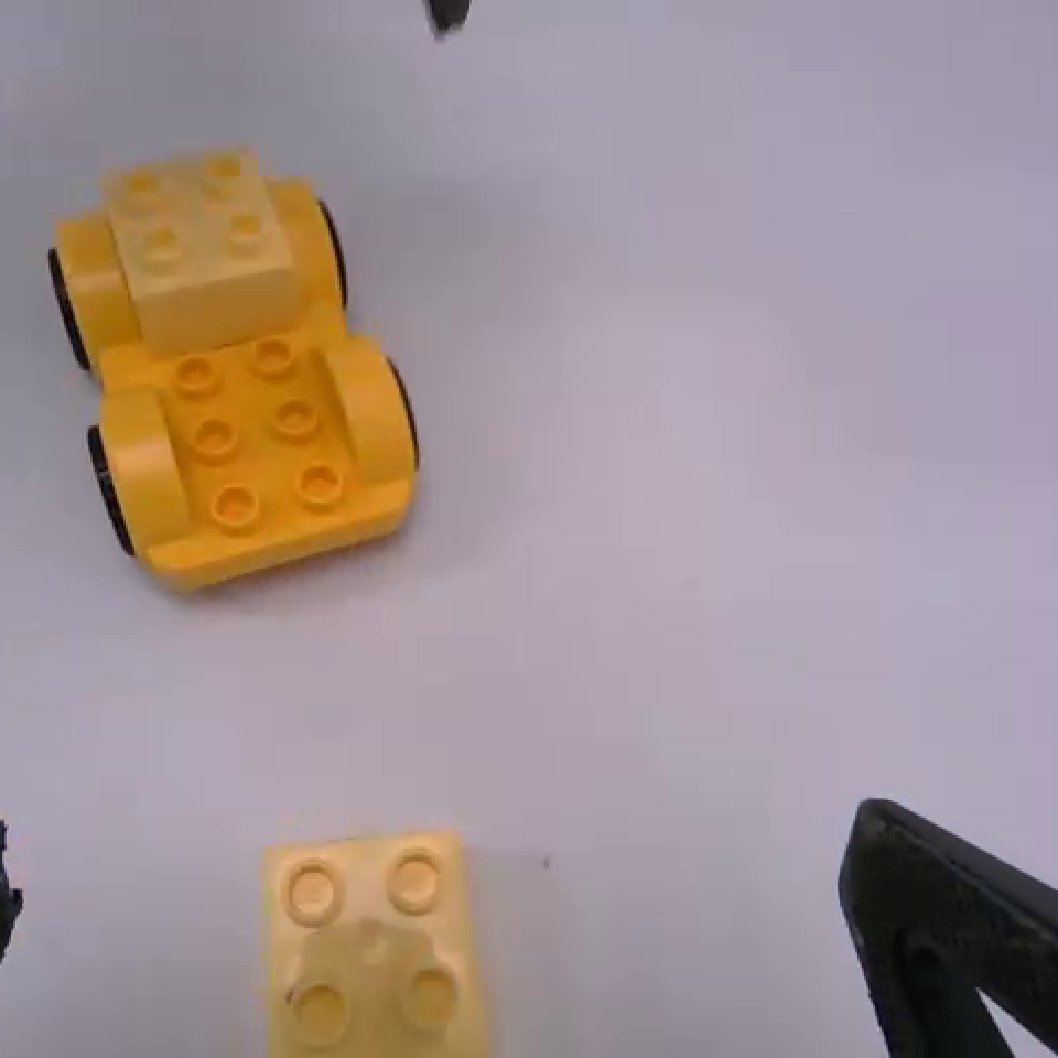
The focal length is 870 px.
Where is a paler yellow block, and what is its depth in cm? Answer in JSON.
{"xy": [369, 948], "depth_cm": 13.1}
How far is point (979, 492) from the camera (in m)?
0.204
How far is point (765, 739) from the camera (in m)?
0.172
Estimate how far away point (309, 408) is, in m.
0.170
